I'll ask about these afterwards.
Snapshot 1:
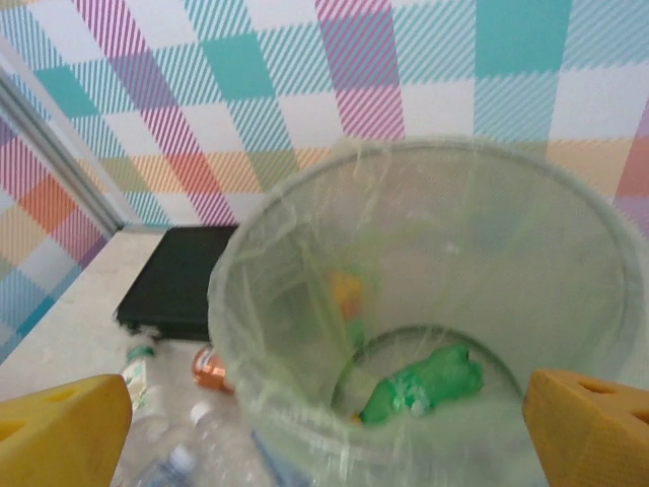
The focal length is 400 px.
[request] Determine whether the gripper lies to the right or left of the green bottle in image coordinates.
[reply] Left.
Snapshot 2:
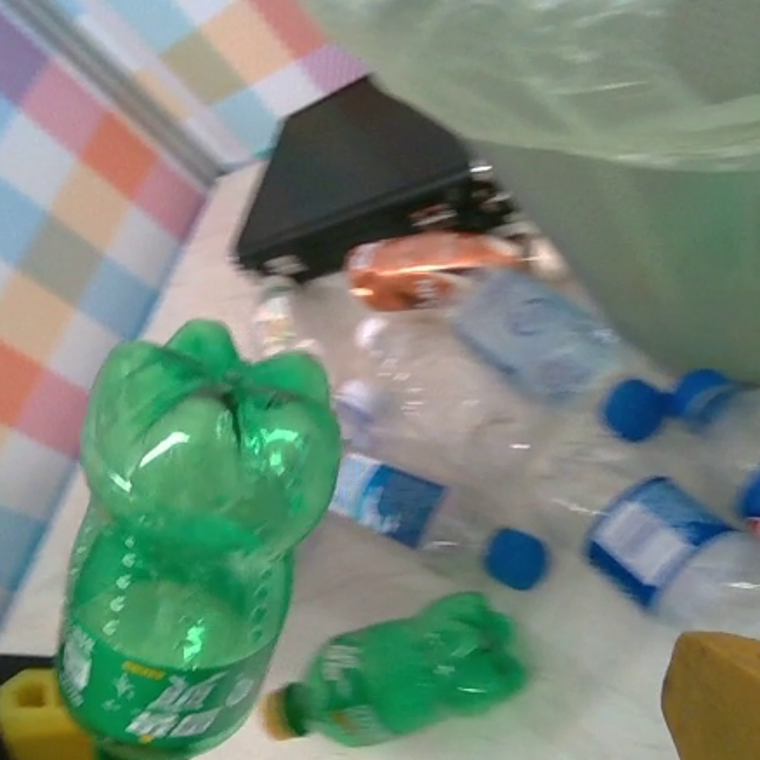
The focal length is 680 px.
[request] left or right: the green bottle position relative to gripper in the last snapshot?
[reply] Left.
